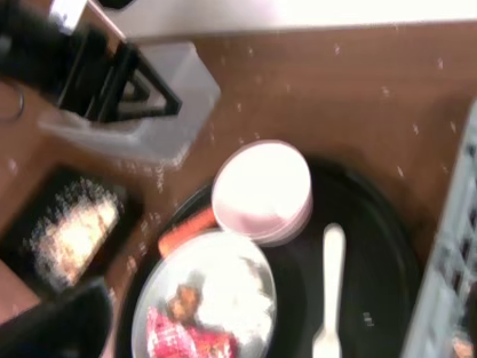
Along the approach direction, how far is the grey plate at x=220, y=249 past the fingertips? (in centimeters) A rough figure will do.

30

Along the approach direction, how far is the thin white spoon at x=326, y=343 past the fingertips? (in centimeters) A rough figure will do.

17

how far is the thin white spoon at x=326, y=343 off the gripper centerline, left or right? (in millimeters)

right 38

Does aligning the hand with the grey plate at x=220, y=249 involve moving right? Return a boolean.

False

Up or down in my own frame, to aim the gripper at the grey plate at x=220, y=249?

down

